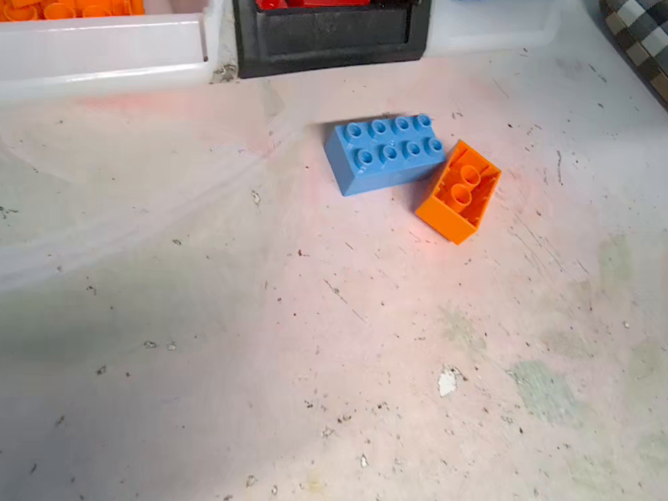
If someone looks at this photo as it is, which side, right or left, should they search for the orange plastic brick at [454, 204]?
right

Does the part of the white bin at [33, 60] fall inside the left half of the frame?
yes

